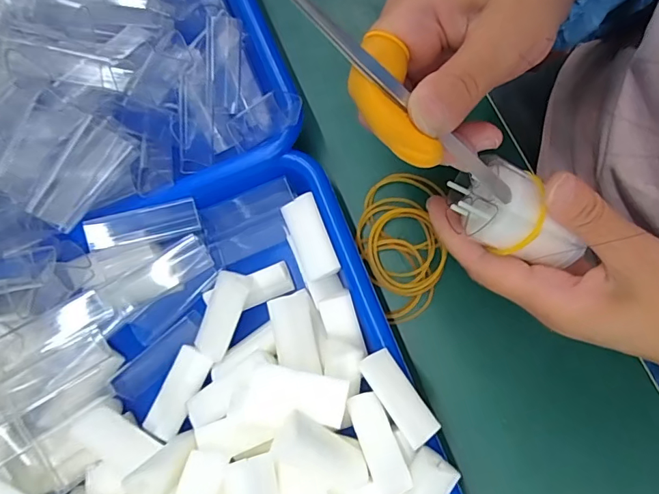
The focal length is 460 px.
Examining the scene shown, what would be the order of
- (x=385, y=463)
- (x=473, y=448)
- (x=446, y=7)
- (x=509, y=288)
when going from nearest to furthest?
(x=446, y=7)
(x=509, y=288)
(x=385, y=463)
(x=473, y=448)

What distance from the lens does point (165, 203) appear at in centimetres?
27.0

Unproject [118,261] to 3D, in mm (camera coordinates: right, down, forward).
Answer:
(-116, 6, 284)

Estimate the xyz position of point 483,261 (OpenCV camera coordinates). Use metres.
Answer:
(0.073, 0.007, 0.211)

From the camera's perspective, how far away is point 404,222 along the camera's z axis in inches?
10.97

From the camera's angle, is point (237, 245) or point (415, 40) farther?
point (237, 245)

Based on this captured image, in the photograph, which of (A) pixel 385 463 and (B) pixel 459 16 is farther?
(A) pixel 385 463

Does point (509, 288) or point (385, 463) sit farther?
point (385, 463)

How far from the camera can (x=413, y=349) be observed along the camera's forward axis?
0.263 m

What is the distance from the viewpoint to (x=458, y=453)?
0.256 meters

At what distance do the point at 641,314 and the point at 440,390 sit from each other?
116 mm

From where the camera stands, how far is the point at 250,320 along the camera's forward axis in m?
0.279

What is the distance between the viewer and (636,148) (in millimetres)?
256

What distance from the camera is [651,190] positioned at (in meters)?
0.249

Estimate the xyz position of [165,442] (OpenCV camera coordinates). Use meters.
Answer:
(-0.081, 0.098, 0.263)

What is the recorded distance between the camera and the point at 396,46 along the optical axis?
0.171m

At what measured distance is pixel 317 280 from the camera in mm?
256

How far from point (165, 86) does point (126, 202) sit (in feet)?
0.239

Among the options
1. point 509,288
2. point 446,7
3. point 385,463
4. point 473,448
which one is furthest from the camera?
point 473,448

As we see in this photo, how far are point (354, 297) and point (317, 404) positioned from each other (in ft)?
0.181

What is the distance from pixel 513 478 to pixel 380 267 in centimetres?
13.8

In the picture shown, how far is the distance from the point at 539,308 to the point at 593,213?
0.048m

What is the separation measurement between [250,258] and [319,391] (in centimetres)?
9.5
